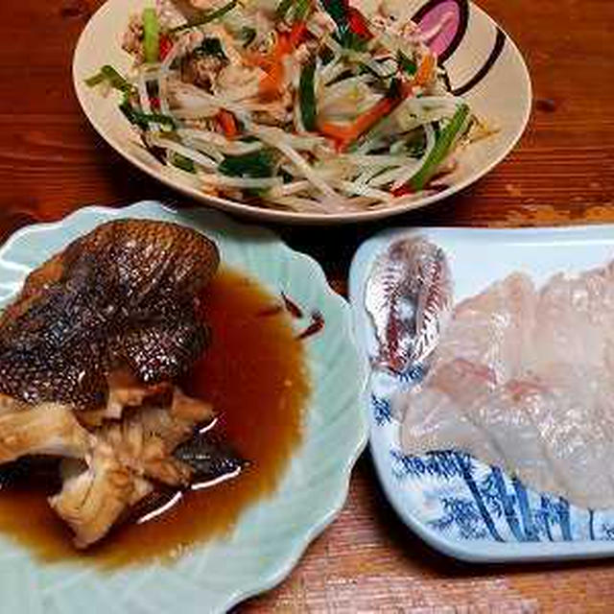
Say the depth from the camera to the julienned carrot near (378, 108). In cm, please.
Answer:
Looks like 62.1 centimeters.
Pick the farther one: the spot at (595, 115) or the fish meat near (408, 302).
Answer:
The farther one is the spot at (595, 115).
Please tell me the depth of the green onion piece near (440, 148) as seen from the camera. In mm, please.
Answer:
It's roughly 606 millimeters from the lens.
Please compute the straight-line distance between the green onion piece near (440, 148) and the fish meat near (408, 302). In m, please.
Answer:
Approximately 0.072 meters.
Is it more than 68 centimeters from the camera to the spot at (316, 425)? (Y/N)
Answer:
N
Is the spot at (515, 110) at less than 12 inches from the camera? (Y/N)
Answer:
N
